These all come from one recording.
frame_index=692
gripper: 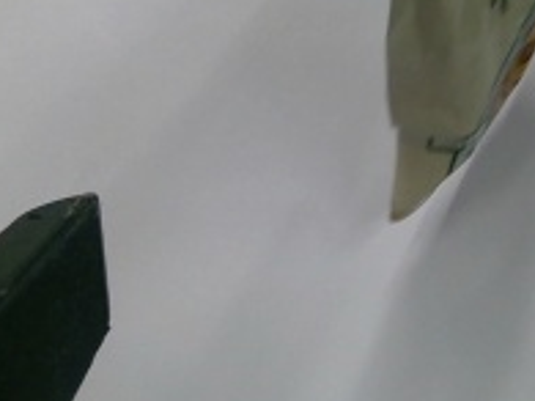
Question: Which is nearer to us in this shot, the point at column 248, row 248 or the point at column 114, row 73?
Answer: the point at column 248, row 248

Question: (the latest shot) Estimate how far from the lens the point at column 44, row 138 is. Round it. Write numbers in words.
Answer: thirty-one centimetres

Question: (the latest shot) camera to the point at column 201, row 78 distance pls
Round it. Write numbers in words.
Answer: thirty-two centimetres

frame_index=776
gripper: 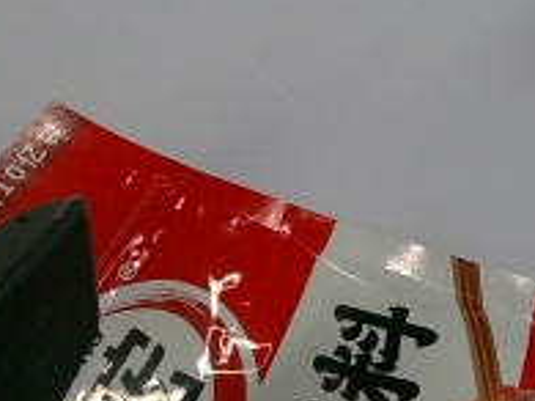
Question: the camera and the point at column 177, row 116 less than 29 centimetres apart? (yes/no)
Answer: yes

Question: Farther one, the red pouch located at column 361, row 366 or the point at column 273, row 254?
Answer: the point at column 273, row 254

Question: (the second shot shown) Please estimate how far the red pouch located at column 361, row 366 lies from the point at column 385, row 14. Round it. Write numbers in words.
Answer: fifteen centimetres

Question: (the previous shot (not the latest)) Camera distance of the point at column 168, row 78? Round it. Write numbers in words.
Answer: thirty-two centimetres

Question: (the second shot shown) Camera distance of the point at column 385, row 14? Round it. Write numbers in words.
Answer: twenty-four centimetres

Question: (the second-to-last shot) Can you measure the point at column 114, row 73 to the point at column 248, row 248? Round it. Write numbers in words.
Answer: fourteen centimetres

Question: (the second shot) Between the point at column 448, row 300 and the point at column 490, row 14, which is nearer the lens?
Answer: the point at column 448, row 300

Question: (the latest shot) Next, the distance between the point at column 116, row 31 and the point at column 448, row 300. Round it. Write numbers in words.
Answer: seventeen centimetres

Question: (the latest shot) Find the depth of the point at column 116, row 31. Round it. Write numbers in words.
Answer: twenty-four centimetres

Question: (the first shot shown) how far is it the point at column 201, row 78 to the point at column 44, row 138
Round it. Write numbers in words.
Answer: nine centimetres

